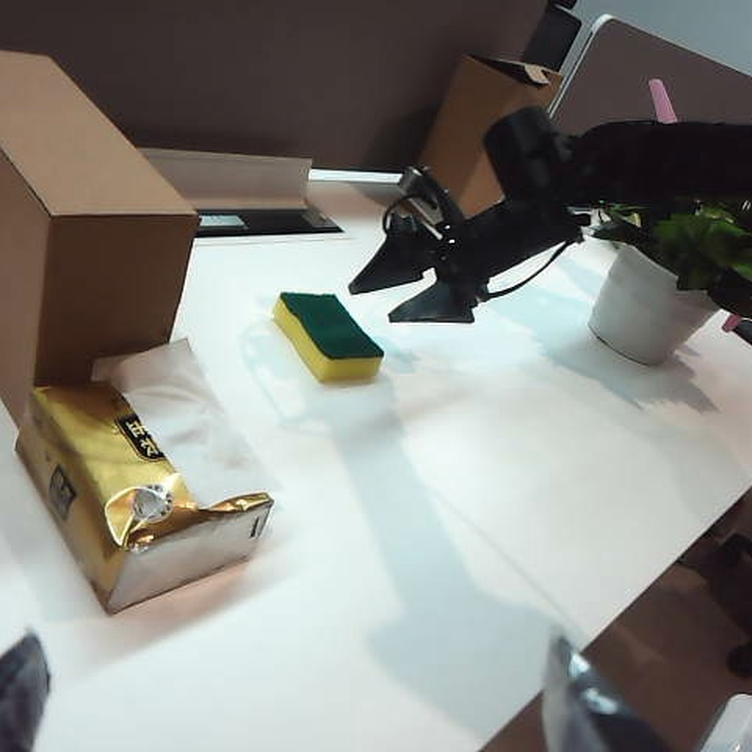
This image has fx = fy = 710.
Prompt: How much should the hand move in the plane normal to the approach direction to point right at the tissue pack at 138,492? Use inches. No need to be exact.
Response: left by 5 in, down by 7 in

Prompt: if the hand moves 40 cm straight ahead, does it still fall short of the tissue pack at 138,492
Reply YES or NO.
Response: NO

